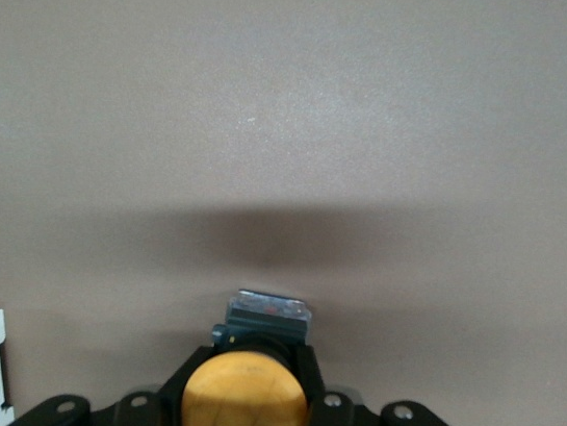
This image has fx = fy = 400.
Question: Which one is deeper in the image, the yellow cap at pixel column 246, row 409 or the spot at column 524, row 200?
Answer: spot at column 524, row 200

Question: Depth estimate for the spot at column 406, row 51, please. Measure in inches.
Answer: 7.1

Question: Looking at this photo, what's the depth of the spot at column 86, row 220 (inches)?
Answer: 7.6

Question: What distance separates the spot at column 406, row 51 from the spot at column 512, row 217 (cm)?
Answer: 9.0

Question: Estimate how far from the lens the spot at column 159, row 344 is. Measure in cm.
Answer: 19.7

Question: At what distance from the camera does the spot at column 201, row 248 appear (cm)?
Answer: 19.2

